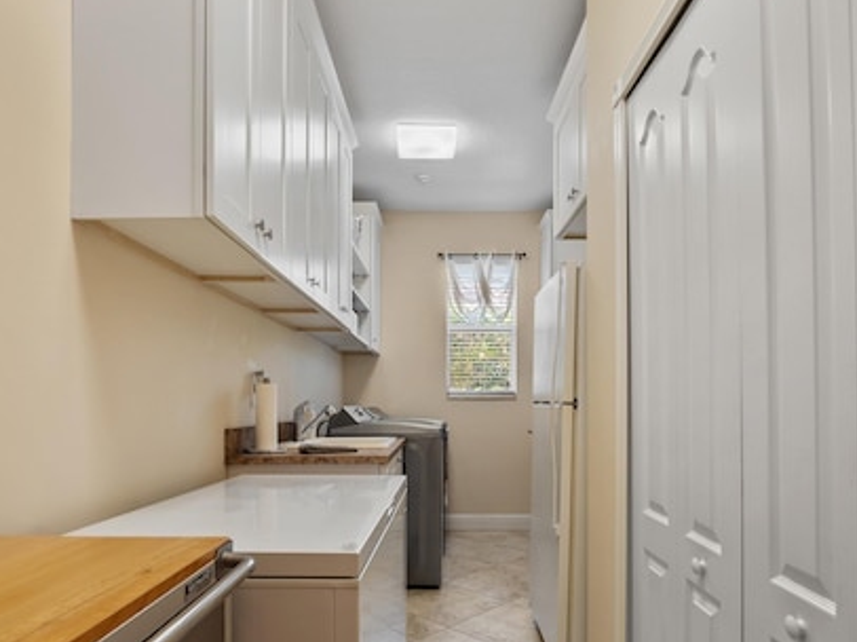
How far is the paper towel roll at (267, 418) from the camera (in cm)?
233.9
